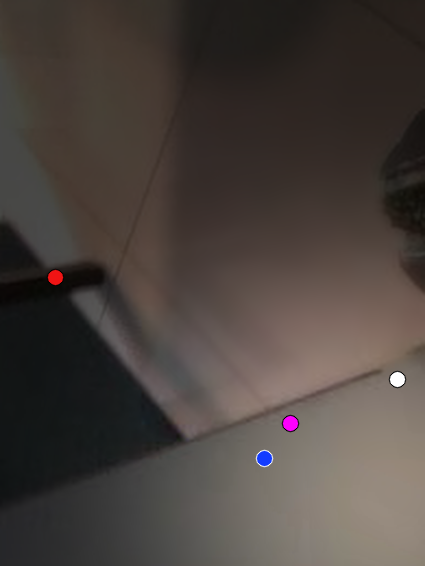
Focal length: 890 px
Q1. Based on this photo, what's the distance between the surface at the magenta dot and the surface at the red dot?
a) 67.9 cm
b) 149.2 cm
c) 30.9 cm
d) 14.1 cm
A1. a) 67.9 cm

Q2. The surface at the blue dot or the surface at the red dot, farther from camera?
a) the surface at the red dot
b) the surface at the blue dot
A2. a) the surface at the red dot

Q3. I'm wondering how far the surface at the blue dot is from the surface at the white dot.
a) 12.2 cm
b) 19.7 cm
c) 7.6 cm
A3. b) 19.7 cm

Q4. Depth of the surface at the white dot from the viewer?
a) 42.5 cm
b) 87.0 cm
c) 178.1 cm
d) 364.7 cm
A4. b) 87.0 cm

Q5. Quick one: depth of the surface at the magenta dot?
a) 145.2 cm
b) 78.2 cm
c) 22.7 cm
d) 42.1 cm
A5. b) 78.2 cm

